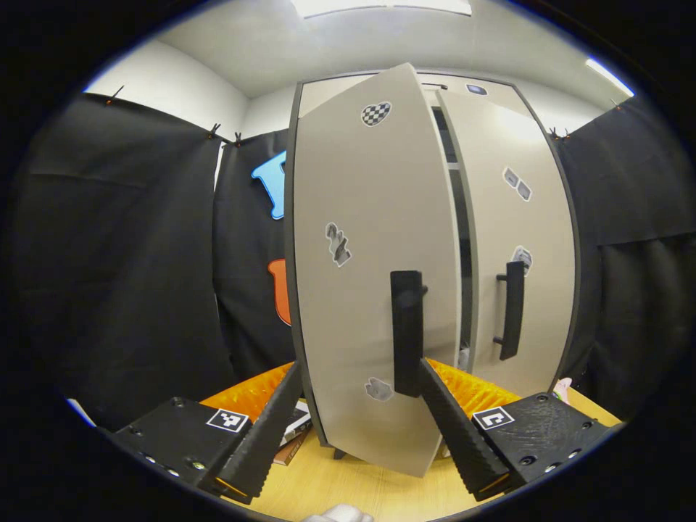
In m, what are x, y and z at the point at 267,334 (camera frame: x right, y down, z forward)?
(-0.363, 0.370, 0.949)

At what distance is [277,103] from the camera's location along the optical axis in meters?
1.309

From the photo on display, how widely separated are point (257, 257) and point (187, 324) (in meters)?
0.459

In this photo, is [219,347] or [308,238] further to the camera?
[219,347]

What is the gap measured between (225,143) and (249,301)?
0.970 metres

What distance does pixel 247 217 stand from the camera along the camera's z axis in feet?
3.237

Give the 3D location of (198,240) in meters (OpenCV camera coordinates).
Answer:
(-0.670, -0.106, 0.879)

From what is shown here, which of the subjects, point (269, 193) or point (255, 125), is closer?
point (269, 193)

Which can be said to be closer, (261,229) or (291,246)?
(291,246)

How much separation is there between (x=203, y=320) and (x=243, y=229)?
0.499m

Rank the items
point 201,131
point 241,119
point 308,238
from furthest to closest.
1. point 241,119
2. point 201,131
3. point 308,238

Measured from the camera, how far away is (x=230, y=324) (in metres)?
0.965

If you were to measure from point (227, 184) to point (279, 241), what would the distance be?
45.6 cm

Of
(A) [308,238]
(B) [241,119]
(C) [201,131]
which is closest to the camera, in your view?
(A) [308,238]

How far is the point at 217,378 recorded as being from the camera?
0.805 metres

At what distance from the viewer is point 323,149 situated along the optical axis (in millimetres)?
303

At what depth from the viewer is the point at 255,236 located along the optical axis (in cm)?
98.1

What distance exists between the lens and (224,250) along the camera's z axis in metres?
0.987

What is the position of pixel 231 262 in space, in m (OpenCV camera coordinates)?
(-0.540, 0.004, 0.981)

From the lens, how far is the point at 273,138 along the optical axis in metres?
0.997

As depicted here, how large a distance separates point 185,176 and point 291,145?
79.9cm

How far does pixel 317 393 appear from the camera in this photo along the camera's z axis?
0.352 m

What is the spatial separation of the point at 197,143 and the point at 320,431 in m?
1.358
